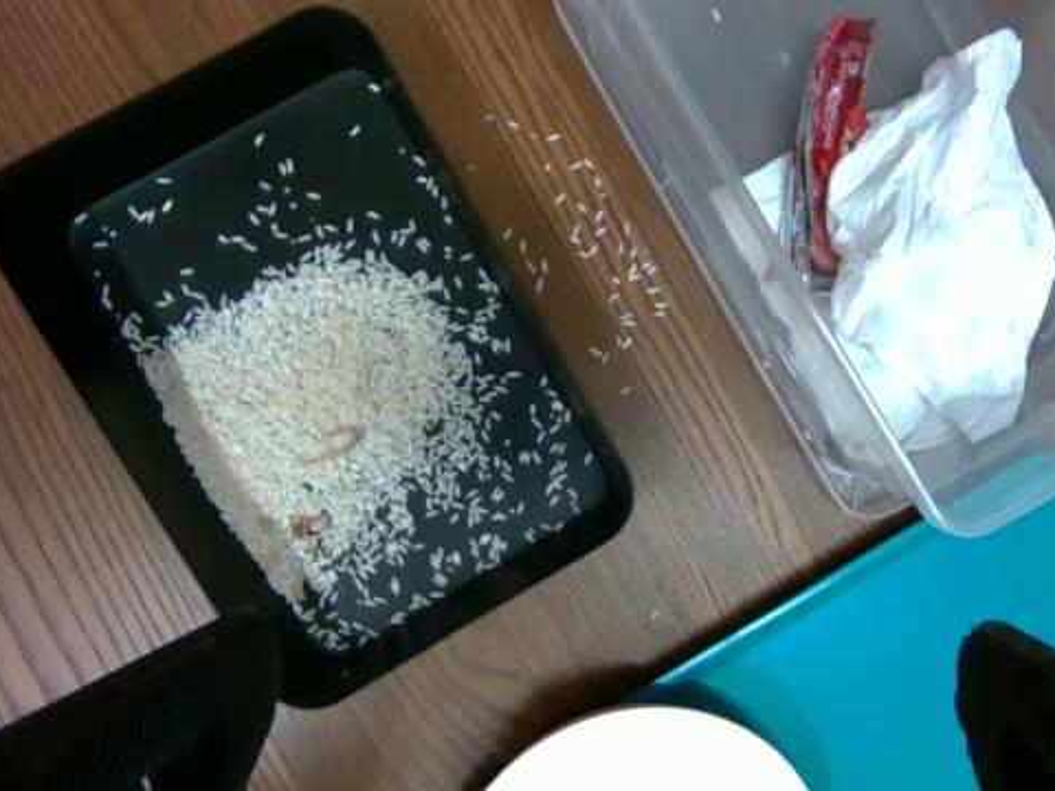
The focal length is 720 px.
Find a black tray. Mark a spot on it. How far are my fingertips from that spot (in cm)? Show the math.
Where the fingertips would meet: pixel (616, 651), depth ≈ 9.5 cm
Black tray: pixel (308, 67), depth ≈ 33.9 cm
Forward = object depth - fingertip depth = 33.9 - 9.5 = 24.4 cm
Right of the fingertips ≈ -15.0 cm
Down from the fingertips ≈ -19.3 cm
Total distance = √(forward² + right² + down²) = √(24.4² + (-15.0)² + (-19.3)²) = 34.5 cm
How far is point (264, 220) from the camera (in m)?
0.342
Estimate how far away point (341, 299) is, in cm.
34.5
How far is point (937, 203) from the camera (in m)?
0.325
